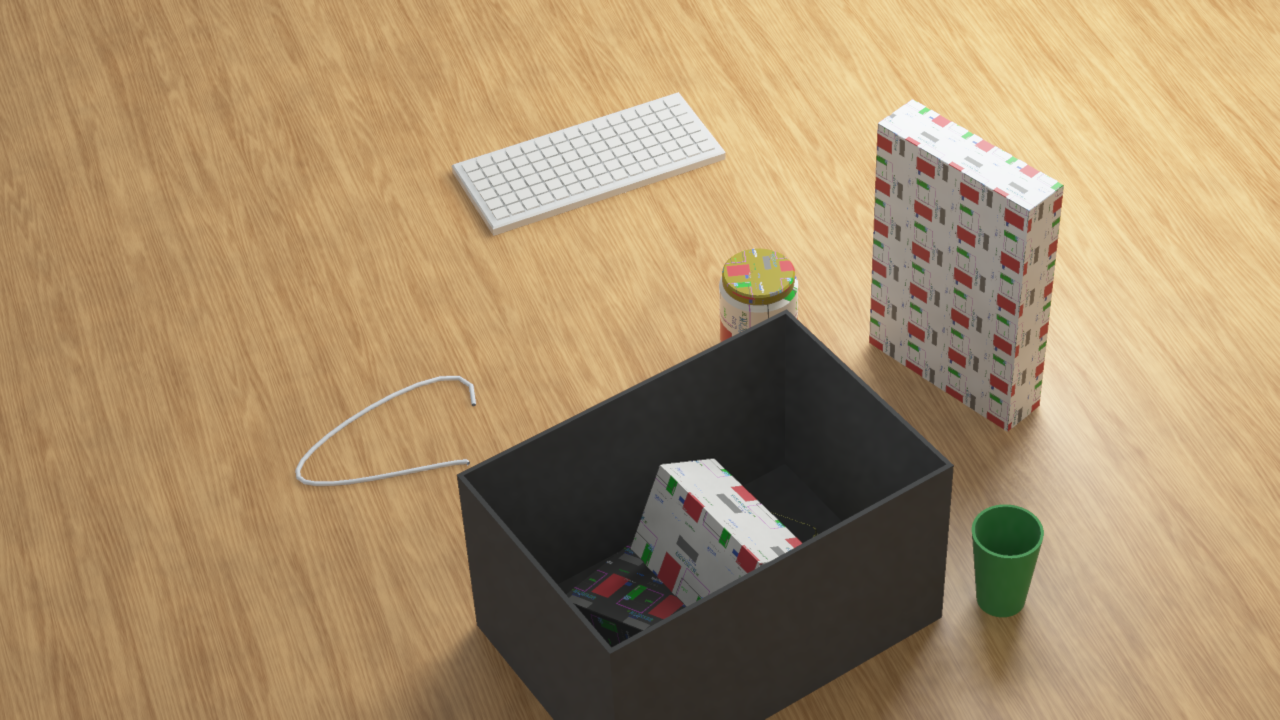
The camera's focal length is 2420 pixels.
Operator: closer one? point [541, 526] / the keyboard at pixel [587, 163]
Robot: point [541, 526]
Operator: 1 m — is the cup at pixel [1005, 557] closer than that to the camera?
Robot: no
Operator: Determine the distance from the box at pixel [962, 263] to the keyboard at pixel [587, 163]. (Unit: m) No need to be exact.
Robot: approximately 0.6 m
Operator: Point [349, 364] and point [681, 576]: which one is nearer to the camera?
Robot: point [681, 576]
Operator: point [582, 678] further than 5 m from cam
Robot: no
